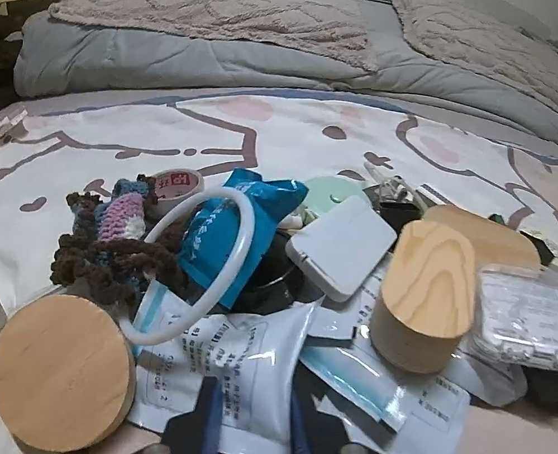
[request] How far would I have to move to get from the blue packet near (221, 236) to the tape roll near (176, 183) in a straight line?
[reply] 8.7 centimeters
[request] How far would I have to move to get from the point at (43, 340) to the round wooden lid near (62, 370) in a straight line?
[reply] 1.7 centimeters
[request] How far would I have to move to get from the point at (406, 402) to the white pouch near (249, 359) in a straight line?
[reply] 6.9 centimeters
[request] How far would I have to move to get from the point at (208, 211) to the point at (451, 317) in a straight line?
[reply] 11.9 centimeters
[request] How far would I have to move to get from the point at (334, 28) to the point at (391, 115) in a straight line?
[reply] 37.7 centimeters
[request] what is distance of the blue packet near (221, 236) to the camera
[reply] 15.6 centimeters
